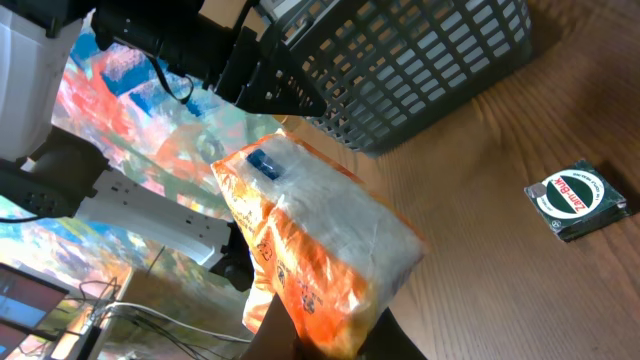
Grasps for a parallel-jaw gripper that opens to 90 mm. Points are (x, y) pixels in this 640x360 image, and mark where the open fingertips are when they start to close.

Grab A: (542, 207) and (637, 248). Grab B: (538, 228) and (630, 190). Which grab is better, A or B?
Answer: B

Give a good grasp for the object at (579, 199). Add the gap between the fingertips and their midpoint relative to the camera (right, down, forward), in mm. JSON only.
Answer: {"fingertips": [[534, 223], [623, 183]], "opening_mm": 83, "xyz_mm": [266, 27, 329]}

